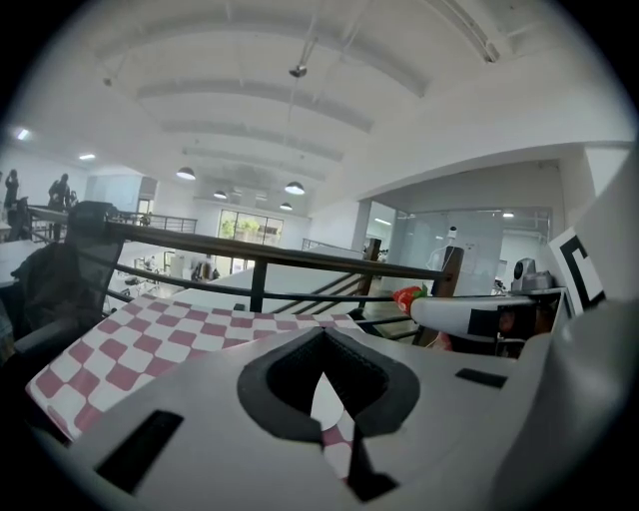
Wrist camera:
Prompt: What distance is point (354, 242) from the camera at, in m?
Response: approx. 3.57 metres

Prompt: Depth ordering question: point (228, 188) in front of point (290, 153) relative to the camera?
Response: no

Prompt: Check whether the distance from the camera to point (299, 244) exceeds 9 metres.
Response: no

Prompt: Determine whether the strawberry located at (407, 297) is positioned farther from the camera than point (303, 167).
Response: no

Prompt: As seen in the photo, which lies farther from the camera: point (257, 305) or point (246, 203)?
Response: point (246, 203)

